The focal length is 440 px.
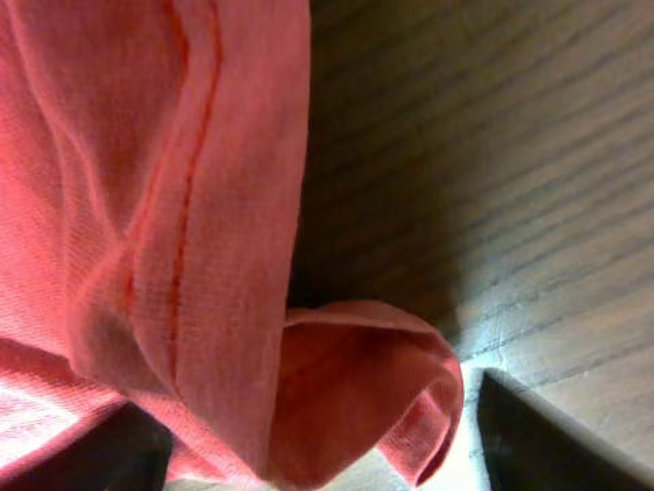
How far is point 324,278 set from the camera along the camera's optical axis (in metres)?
0.09

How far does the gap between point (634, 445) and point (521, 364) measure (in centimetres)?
4.7

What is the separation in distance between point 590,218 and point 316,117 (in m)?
0.06

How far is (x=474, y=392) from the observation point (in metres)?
0.09

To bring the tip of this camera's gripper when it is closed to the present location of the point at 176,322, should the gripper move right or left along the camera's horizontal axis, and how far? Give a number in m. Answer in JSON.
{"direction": "left", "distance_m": 0.024}

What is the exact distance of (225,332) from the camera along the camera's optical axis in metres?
0.07

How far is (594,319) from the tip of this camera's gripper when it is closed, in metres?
0.06

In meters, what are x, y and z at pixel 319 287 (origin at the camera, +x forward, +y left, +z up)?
(0.092, 0.002, -0.009)

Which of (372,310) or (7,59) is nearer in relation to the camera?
(7,59)

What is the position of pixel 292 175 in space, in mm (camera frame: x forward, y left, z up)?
(72, 6, 11)

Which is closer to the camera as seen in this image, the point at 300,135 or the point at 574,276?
the point at 300,135

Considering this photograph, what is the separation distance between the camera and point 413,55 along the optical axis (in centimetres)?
7.3

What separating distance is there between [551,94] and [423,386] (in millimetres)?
59

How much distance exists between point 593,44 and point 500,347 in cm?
6.3

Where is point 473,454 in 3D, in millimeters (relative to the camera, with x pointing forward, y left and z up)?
(119, -39, -56)

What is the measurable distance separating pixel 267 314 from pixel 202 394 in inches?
0.71

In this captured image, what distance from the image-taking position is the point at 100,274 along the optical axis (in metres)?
0.07

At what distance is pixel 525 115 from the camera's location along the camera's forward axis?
0.08 metres

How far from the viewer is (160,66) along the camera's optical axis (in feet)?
0.21

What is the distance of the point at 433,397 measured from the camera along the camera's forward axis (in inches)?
3.72

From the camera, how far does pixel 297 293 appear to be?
0.09m

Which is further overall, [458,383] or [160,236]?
[458,383]

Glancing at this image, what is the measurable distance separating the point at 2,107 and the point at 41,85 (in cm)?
1.1

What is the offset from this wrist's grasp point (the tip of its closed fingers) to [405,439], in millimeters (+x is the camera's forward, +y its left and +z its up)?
(4, -19, -9)
